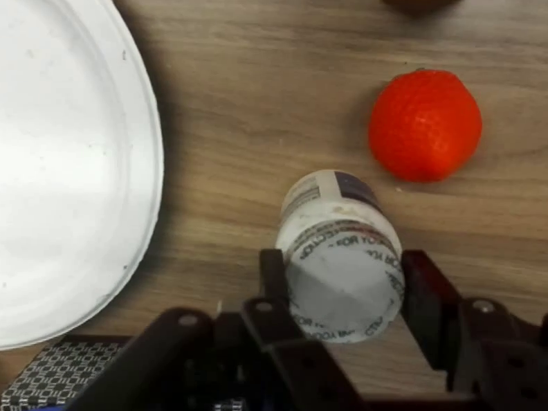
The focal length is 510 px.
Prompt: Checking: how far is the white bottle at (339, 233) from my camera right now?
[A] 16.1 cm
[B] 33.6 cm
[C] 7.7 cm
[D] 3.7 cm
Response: [A] 16.1 cm

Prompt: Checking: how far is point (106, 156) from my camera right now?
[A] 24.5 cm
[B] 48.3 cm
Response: [A] 24.5 cm

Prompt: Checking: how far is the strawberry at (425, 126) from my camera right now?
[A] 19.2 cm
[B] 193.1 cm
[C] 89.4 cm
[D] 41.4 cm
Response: [A] 19.2 cm

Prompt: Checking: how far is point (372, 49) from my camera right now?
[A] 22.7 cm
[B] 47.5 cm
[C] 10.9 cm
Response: [A] 22.7 cm

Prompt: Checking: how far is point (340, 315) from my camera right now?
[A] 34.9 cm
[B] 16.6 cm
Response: [B] 16.6 cm

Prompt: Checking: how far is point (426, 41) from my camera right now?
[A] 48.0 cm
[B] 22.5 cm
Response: [B] 22.5 cm

